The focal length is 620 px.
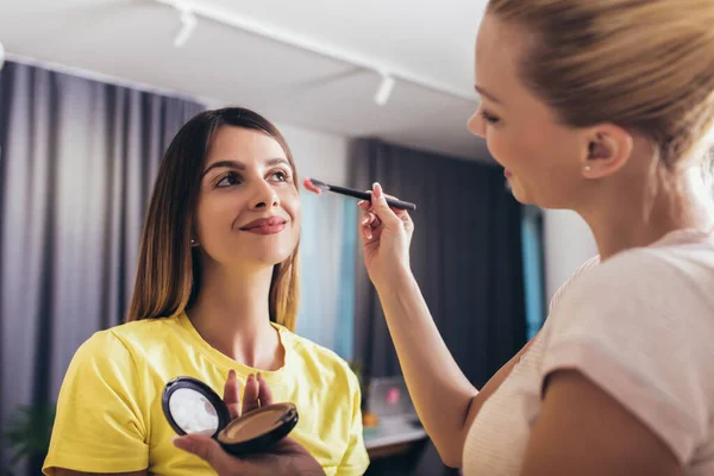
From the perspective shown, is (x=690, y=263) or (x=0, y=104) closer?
(x=690, y=263)

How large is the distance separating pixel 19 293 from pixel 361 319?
190cm

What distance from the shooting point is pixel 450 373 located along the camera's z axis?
0.92 m

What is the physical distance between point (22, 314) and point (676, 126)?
2.82 metres

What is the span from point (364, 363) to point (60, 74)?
91.2 inches

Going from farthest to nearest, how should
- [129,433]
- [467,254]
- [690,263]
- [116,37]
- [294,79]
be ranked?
[467,254] → [294,79] → [116,37] → [129,433] → [690,263]

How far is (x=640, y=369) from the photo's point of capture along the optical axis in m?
0.48

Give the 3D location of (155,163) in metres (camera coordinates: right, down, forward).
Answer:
(-1.02, -0.38, 3.16)

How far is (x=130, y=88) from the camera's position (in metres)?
3.09

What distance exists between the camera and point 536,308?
4.73 meters

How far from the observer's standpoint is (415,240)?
13.7 feet

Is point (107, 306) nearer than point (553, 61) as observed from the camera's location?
No

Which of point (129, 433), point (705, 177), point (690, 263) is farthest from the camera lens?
point (129, 433)

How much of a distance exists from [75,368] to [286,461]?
0.42m

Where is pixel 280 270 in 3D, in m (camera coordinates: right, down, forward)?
(-0.16, 0.07, 1.28)

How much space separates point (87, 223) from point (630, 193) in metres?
2.77

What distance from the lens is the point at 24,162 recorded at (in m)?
2.78

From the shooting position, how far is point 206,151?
1130 millimetres

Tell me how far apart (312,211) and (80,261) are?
1380 millimetres

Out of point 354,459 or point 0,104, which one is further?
point 0,104

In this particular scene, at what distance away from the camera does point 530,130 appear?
0.64 meters

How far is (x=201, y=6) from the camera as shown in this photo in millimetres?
2393

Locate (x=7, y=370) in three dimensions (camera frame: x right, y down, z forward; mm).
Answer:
(-1511, 574, 2693)
